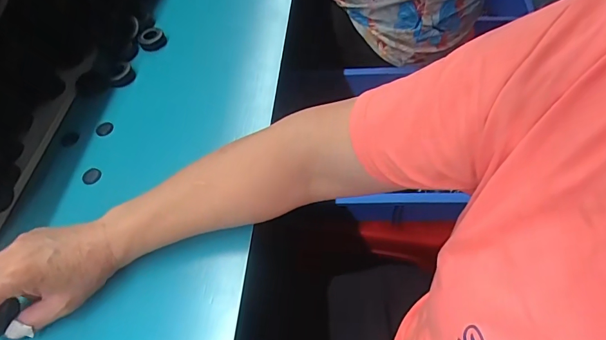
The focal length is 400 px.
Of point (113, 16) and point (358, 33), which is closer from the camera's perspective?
point (113, 16)

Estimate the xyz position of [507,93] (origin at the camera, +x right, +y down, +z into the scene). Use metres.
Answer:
(0.121, -0.045, 0.234)

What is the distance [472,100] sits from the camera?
10.10 inches

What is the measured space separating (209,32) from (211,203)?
30.3cm

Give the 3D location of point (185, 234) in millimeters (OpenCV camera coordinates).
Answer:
(-110, 60, 377)

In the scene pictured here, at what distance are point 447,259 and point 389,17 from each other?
644 mm

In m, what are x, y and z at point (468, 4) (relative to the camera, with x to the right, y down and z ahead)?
(0.323, -0.321, 0.777)

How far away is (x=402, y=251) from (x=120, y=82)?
53.6 cm

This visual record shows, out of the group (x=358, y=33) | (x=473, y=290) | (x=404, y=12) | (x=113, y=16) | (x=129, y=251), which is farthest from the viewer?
(x=358, y=33)

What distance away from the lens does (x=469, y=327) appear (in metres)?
0.264

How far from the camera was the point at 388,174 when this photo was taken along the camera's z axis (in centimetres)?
31.5

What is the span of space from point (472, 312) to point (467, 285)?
1.8 centimetres

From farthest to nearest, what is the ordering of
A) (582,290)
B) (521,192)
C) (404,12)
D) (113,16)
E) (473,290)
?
(404,12) > (113,16) > (473,290) > (521,192) > (582,290)

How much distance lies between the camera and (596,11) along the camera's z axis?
0.702 feet

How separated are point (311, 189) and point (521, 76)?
0.655 ft

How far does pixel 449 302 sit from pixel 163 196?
262mm

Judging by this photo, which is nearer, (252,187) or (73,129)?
(252,187)

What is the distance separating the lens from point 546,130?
0.720 ft

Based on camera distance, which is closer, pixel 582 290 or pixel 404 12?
pixel 582 290

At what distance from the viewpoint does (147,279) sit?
0.372m

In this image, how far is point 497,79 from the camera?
0.787 feet

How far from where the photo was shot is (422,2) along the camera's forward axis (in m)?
0.762

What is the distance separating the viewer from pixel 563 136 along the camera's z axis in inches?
8.37
